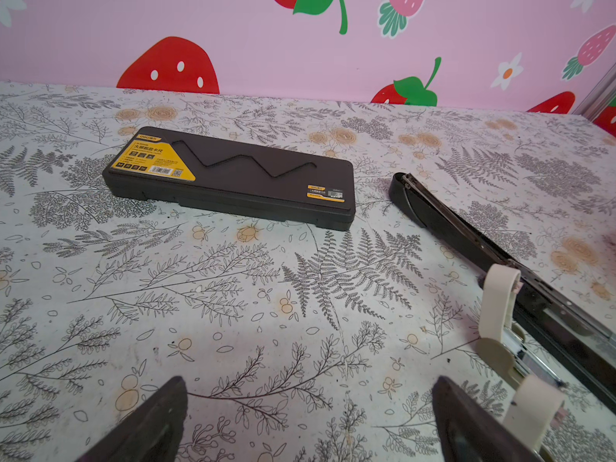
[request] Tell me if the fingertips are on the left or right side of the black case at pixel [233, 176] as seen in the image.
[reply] Right.
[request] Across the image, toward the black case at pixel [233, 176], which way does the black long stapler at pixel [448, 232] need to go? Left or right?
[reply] Left.
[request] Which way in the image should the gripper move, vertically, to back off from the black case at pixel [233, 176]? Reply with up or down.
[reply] Down.
